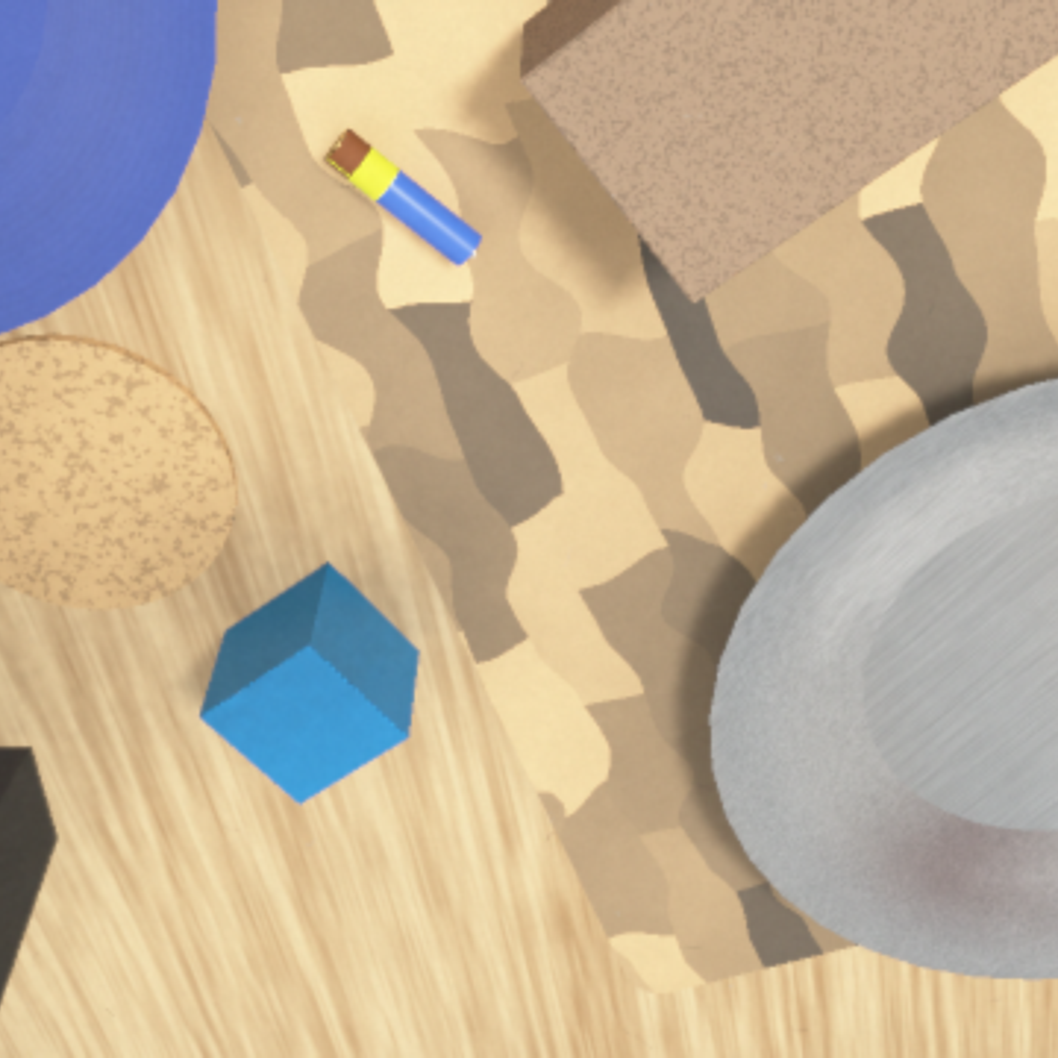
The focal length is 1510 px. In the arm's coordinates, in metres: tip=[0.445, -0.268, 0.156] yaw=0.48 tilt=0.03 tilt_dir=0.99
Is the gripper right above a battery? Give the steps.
Battery: pixel (404, 198)
Where the gripper would land: (587, 39)
Error right in the image ≈ -0.047 m
Error up in the image ≈ -0.049 m
Image right, in the arm's axes = (cos(yaw), sin(yaw)) = (cos(0.48), sin(0.48)) = (0.887, 0.462)
Image up, in the arm's axes = (-sin(yaw), cos(yaw)) = (-0.462, 0.887)
Move = error right · image right + error up · image up = -0.047 · (0.887, 0.462) + (-0.049) · (-0.462, 0.887) = (-0.019, -0.065) m
Goal = tip + move = (0.445, -0.268) + (-0.019, -0.065) = (0.426, -0.333) m
Length of the move = √((-0.019)² + (-0.065)²) = 0.068 m
Lined up (within 0.02 m)? 0.068 ≥ 0.02, so no
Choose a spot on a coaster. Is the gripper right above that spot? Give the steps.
Coaster: pixel (74, 471)
Where the gripper would land: (587, 39)
Error right in the image ≈ -0.149 m
Error up in the image ≈ -0.132 m
Image right, in the arm's axes = (cos(yaw), sin(yaw)) = (cos(0.48), sin(0.48)) = (0.887, 0.462)
Image up, in the arm's axes = (-sin(yaw), cos(yaw)) = (-0.462, 0.887)
Move = error right · image right + error up · image up = -0.149 · (0.887, 0.462) + (-0.132) · (-0.462, 0.887) = (-0.071, -0.186) m
Goal = tip + move = (0.445, -0.268) + (-0.071, -0.186) = (0.374, -0.454) m
Length of the move = √((-0.071)² + (-0.186)²) = 0.199 m
Lined up (within 0.02 m)? 0.199 ≥ 0.02, so no
